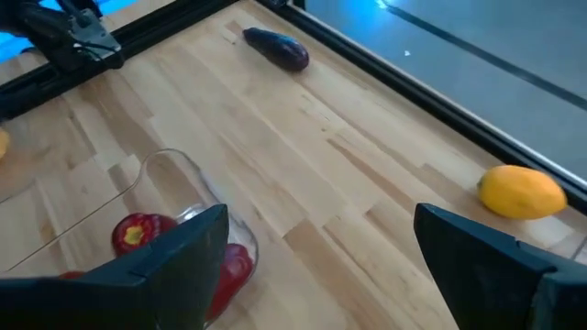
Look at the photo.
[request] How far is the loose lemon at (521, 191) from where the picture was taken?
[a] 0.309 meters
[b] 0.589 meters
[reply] a
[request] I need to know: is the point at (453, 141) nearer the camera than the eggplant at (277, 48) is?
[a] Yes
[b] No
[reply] a
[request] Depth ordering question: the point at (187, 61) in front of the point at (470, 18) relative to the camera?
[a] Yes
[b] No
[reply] a
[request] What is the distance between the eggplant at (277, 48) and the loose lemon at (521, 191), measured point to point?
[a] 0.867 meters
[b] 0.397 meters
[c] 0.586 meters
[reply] b
